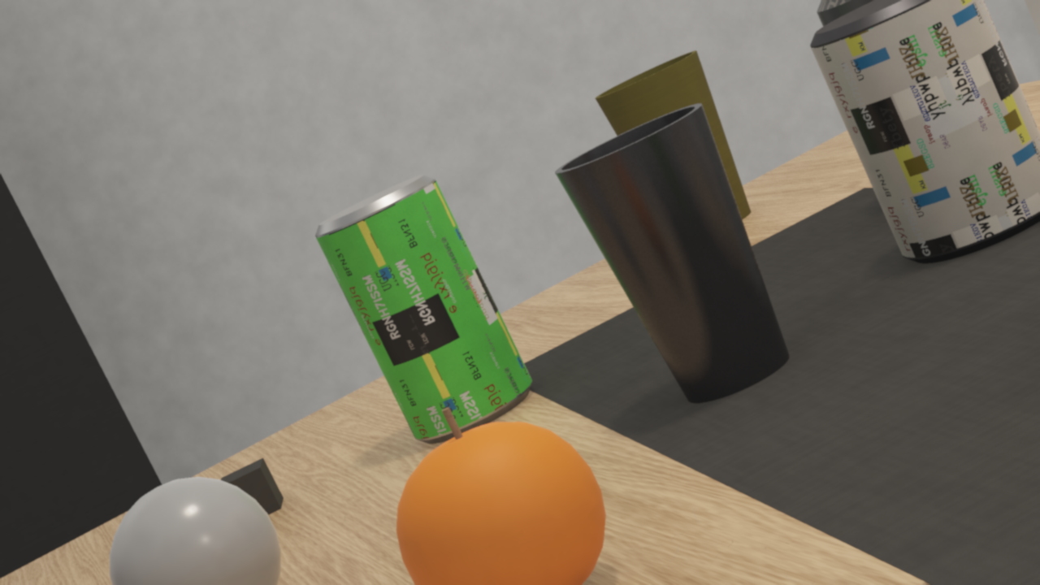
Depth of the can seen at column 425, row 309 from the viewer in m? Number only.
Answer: 0.8
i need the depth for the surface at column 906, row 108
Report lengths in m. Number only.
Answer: 0.7
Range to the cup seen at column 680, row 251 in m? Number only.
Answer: 0.7
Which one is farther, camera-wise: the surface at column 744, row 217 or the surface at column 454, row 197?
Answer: surface at column 454, row 197
